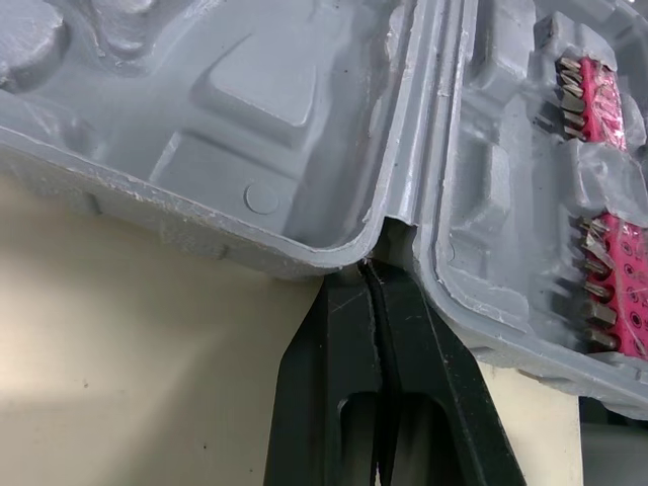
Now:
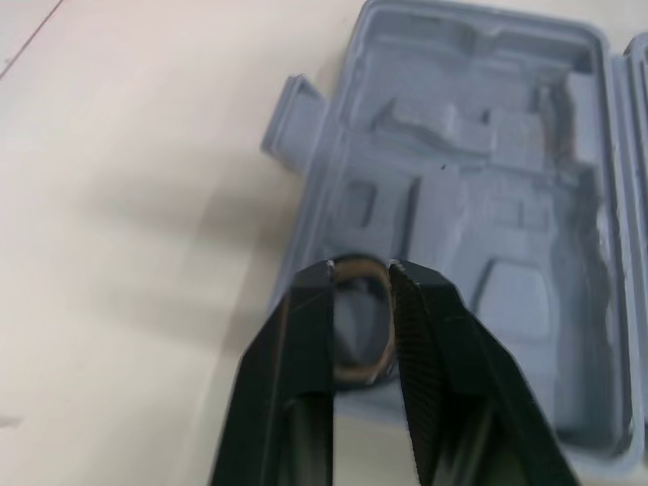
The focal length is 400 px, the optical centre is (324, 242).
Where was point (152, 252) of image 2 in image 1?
out of view
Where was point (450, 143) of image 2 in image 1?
out of view
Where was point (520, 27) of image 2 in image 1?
out of view
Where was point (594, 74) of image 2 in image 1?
out of view
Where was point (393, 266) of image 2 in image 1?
on the gripper
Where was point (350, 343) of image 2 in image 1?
out of view
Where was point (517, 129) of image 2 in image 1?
out of view
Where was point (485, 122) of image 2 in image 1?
out of view
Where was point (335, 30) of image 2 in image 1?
out of view
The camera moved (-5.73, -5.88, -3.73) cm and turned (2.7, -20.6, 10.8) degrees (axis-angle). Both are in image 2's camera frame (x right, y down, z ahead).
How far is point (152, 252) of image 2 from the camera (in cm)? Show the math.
In image 1: out of view, so can't triangulate
Estimated depth ≈ 16.8 cm
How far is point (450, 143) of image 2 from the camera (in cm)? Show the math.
In image 1: out of view, so can't triangulate
Estimated depth ≈ 17.3 cm
